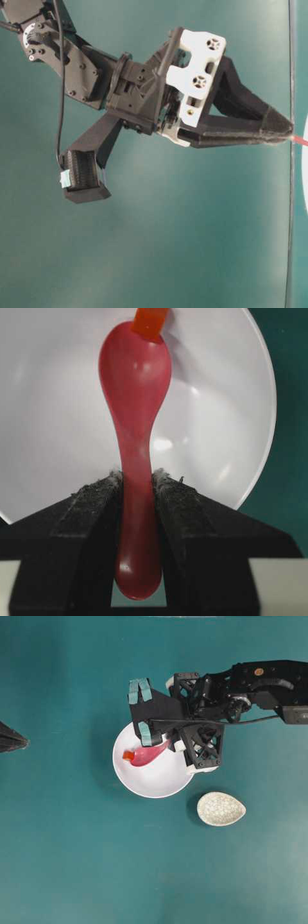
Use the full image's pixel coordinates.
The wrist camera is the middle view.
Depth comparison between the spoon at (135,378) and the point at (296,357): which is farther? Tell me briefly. The point at (296,357), by depth.
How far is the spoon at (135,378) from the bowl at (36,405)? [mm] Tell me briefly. I get 83 mm.
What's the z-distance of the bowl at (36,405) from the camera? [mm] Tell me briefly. About 235 mm from the camera.
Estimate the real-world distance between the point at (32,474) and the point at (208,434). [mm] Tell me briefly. Straight line: 101 mm.
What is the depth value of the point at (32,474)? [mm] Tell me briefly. Close to 226 mm.
